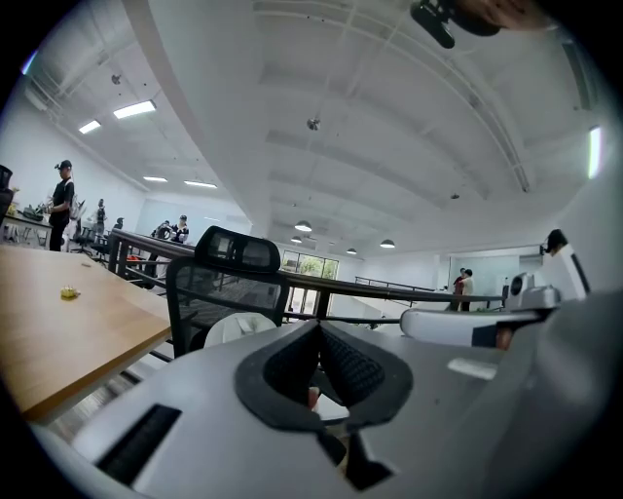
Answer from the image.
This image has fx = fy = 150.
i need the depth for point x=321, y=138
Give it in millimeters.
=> Around 2698 mm.
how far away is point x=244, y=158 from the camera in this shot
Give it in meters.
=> Estimated at 2.498 m.
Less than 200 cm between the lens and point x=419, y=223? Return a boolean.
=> false
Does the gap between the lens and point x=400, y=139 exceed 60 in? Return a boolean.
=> true
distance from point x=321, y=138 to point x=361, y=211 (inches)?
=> Somewhere around 120.0 in.
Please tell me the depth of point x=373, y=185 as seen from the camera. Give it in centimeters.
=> It's 385.2 cm away.
